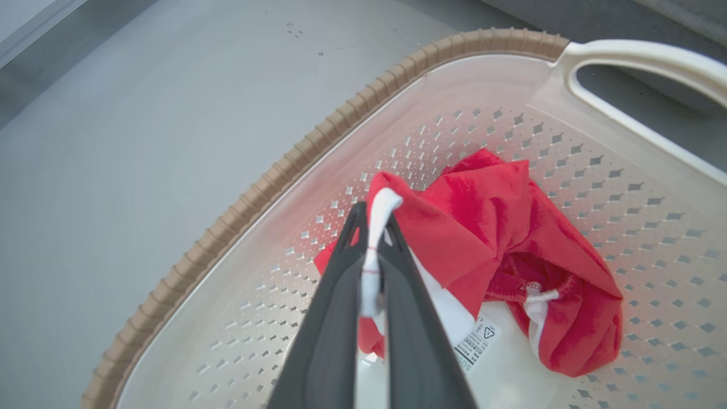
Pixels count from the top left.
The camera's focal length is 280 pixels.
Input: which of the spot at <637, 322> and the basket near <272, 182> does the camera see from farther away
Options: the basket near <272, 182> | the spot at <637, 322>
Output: the spot at <637, 322>
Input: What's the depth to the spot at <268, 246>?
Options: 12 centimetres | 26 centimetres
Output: 12 centimetres
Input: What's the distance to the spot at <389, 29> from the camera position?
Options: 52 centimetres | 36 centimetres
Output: 36 centimetres
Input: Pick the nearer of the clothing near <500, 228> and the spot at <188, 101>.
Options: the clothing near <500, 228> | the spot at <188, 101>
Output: the clothing near <500, 228>
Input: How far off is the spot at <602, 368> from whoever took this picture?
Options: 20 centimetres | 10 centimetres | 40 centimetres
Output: 20 centimetres
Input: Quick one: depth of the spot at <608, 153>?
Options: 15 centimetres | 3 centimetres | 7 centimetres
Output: 15 centimetres
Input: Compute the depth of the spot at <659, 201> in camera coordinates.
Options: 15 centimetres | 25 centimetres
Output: 15 centimetres
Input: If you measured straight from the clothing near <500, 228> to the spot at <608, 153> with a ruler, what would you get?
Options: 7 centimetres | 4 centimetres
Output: 7 centimetres
